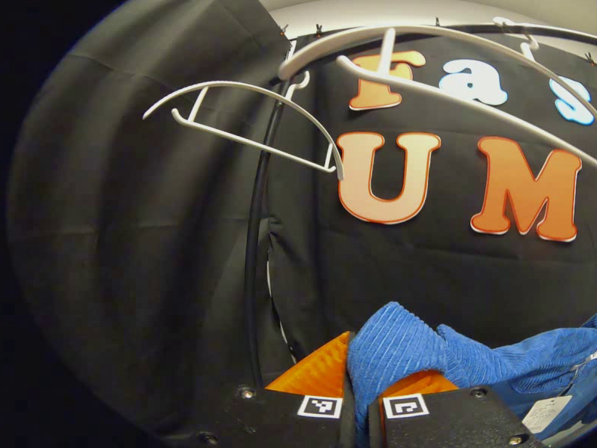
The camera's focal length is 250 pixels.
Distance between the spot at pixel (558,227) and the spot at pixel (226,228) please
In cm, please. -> 99.3cm
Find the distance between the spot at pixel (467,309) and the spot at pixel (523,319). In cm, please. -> 19.0cm
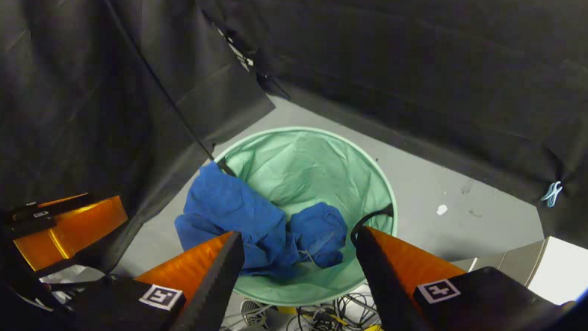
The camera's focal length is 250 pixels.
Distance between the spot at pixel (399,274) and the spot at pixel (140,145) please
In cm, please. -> 100.2cm
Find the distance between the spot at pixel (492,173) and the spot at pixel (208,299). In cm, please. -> 107.3cm
